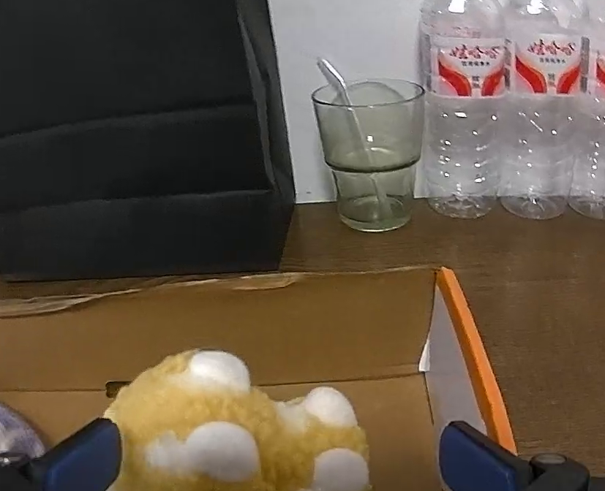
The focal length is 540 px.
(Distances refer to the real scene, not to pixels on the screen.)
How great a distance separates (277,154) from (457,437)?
30.3cm

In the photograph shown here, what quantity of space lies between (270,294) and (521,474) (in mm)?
185

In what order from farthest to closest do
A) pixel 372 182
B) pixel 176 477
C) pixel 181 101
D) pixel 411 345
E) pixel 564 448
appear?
1. pixel 372 182
2. pixel 181 101
3. pixel 411 345
4. pixel 564 448
5. pixel 176 477

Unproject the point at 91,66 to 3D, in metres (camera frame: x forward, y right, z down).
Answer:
(0.344, -0.144, -0.127)

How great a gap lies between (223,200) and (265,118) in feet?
0.216

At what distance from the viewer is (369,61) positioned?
1.442ft

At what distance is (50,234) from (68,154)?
7.4 centimetres

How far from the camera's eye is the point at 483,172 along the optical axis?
0.431 metres

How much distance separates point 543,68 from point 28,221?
1.383 feet

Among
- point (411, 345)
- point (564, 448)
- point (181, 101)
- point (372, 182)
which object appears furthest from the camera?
point (372, 182)

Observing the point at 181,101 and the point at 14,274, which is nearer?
the point at 181,101

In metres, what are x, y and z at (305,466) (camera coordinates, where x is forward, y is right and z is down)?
(0.176, 0.001, 0.076)

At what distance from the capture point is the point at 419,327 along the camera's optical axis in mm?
276

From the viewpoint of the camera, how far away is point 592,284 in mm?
351

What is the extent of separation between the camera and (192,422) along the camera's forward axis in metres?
0.156

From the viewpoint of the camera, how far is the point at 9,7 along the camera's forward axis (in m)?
0.326

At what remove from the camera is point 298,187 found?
0.495 m

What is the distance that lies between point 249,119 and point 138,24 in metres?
0.099

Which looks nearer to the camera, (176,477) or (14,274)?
(176,477)

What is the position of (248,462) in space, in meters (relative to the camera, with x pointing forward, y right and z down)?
(0.156, -0.016, 0.066)

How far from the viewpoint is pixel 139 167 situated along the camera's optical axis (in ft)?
1.238

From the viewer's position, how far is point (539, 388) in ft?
0.904

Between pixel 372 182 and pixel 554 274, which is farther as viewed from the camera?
pixel 372 182
